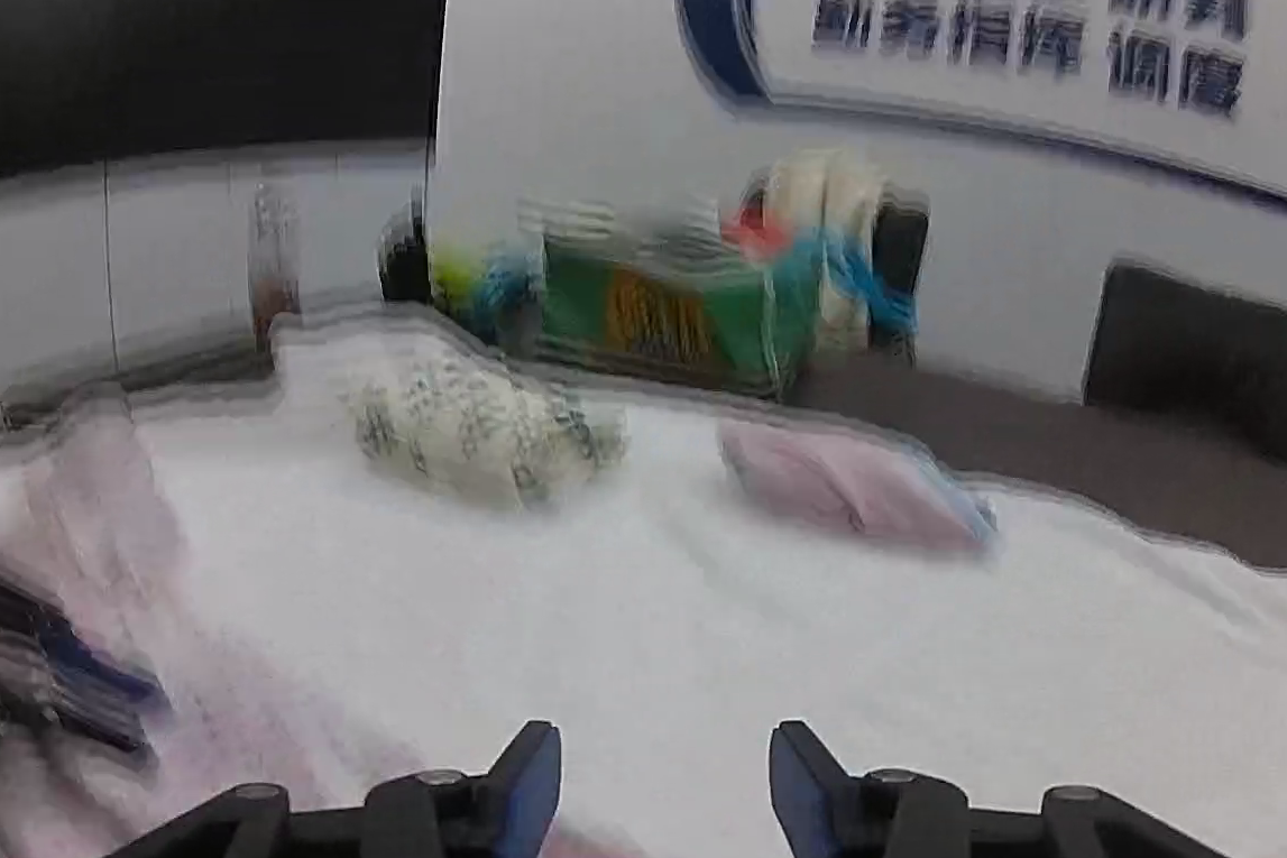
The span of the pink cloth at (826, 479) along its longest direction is 18 cm.
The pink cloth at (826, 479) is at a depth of 53 cm.
